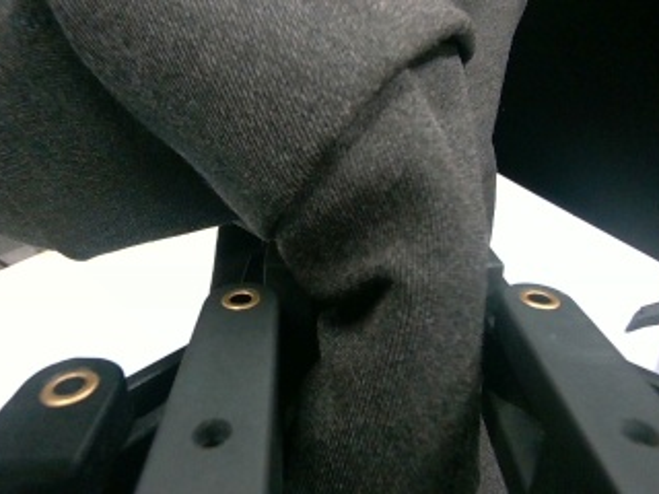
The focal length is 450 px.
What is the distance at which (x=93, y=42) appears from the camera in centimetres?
6.6

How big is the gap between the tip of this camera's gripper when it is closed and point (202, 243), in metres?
0.378

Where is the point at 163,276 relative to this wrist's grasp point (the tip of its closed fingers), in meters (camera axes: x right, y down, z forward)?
(-0.168, 0.026, 0.314)

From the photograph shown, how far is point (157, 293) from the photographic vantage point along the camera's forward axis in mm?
411

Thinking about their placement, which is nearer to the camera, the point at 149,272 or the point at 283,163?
the point at 283,163

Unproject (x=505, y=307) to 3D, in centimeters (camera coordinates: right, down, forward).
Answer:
(3.1, 1.1, 7.7)

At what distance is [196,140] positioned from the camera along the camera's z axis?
0.227ft

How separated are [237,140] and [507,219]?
0.550m

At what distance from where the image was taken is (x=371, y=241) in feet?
0.231

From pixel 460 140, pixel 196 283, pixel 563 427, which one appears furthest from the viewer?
pixel 196 283

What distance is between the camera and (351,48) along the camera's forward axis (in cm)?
6.5

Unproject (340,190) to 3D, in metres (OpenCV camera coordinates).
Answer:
(0.002, -0.008, 0.067)

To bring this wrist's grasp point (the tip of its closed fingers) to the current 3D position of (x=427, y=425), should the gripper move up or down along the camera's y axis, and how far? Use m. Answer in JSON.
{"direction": "down", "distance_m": 0.026}

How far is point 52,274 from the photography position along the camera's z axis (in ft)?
1.366

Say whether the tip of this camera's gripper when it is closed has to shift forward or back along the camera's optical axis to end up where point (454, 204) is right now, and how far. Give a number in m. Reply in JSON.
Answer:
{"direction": "back", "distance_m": 0.042}

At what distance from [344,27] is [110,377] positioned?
0.199 ft

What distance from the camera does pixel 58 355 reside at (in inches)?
13.98

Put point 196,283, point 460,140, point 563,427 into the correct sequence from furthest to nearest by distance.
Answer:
point 196,283 > point 460,140 > point 563,427

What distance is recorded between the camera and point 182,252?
450mm

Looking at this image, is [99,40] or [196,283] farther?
[196,283]

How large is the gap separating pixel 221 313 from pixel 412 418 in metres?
0.035

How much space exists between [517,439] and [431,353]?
0.78 inches

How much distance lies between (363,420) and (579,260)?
1.763 ft

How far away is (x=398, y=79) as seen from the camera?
0.068m

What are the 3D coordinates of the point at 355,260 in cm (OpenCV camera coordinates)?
(0.4, 0.2, 7.1)

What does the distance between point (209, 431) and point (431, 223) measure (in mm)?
43
